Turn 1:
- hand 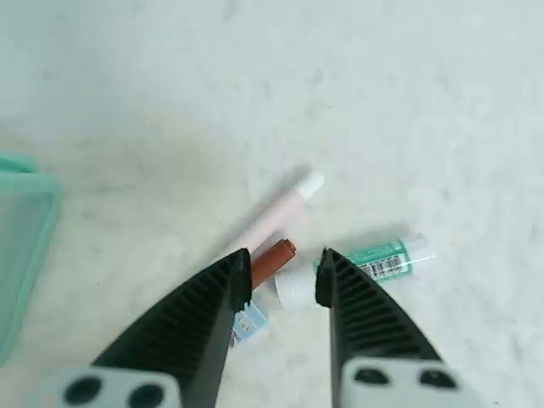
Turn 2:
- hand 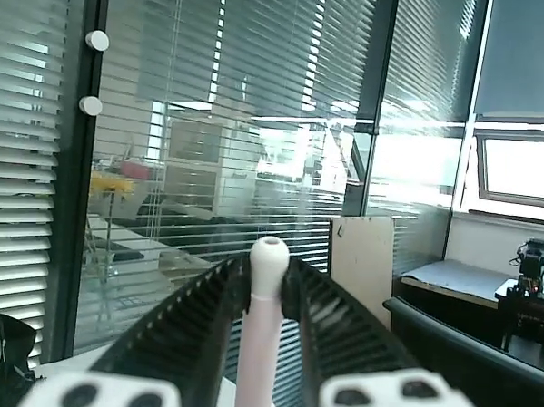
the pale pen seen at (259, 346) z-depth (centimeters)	13.6
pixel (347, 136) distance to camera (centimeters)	132.4
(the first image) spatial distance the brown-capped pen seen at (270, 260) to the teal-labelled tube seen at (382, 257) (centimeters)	6.3
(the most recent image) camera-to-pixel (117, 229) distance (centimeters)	80.4
